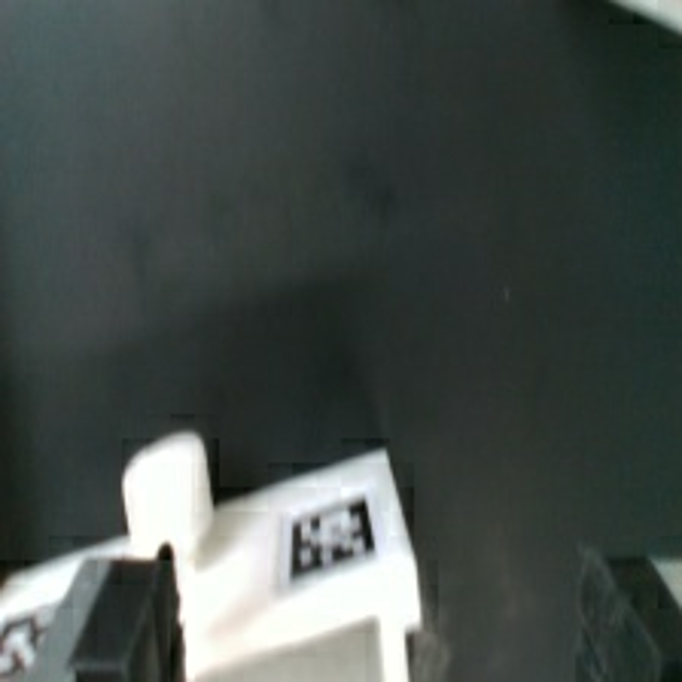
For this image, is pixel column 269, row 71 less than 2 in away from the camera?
nope
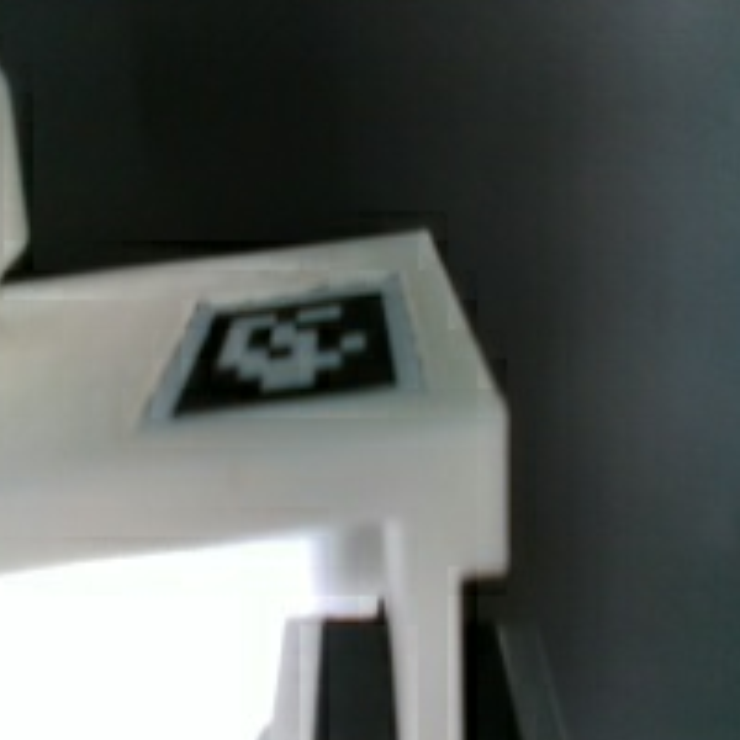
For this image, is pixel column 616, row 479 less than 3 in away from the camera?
nope
